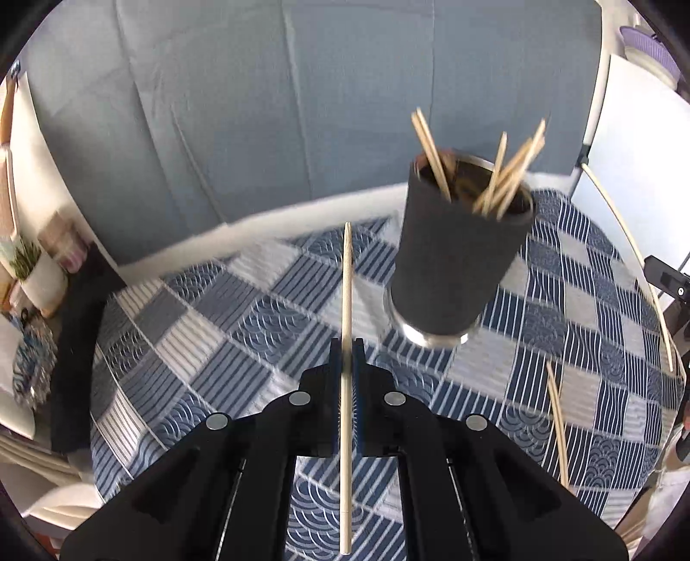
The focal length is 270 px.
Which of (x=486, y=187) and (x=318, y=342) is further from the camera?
(x=318, y=342)

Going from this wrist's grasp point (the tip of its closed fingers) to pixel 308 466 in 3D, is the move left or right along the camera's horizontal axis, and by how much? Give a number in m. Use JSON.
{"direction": "left", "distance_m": 0.030}

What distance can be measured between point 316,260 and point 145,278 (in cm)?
31.5

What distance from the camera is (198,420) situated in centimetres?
21.3

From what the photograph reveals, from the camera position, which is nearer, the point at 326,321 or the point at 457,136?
the point at 326,321

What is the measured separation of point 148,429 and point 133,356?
0.336 feet

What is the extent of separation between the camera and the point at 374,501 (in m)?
0.169

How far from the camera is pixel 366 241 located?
0.361 meters

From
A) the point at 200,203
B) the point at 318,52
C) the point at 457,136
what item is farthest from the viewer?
the point at 457,136

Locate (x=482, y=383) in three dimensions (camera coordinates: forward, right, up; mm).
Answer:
(231, 141, -105)

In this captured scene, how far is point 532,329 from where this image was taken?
0.865ft

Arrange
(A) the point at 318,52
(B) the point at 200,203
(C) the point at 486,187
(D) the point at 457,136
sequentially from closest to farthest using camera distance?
(C) the point at 486,187, (A) the point at 318,52, (B) the point at 200,203, (D) the point at 457,136

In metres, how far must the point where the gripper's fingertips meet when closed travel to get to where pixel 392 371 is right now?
0.136

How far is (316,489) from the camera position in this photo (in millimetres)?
177

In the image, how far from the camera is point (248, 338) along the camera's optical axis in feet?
0.899

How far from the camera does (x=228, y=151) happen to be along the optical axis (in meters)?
0.304

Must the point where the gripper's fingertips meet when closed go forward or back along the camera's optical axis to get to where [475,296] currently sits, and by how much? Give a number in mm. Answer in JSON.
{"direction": "forward", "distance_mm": 78}

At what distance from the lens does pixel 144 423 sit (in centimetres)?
20.0

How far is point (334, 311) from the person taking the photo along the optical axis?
0.962 feet

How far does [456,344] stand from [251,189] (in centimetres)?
34.2

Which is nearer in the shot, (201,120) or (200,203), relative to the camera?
(201,120)

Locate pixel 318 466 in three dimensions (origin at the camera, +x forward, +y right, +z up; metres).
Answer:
(0.191, -0.023, -0.162)

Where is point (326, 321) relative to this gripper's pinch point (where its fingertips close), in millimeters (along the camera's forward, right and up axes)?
(156, -19, -9)

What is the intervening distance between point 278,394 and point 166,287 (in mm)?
234

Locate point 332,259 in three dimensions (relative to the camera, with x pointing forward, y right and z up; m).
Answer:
(0.341, -0.014, 0.028)

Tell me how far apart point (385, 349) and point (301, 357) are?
0.085 metres

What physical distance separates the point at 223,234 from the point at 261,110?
0.201 m
